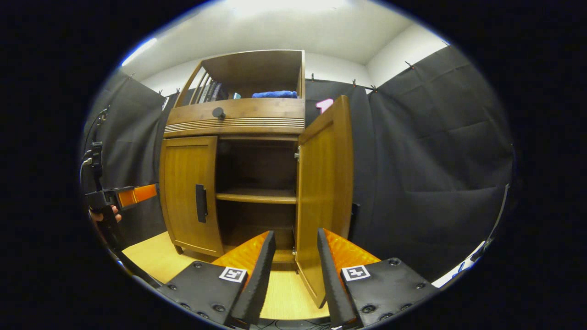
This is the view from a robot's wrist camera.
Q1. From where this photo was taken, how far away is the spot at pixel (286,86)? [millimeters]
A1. approx. 306 millimeters

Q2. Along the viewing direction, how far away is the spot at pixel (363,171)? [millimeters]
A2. approx. 408 millimeters

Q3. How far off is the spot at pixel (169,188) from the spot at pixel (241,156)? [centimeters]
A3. approx. 16.7 centimeters

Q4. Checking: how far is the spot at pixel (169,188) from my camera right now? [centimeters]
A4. approx. 15.0 centimeters

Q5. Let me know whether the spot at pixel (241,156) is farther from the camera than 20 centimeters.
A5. yes

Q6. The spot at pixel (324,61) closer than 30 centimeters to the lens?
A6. no

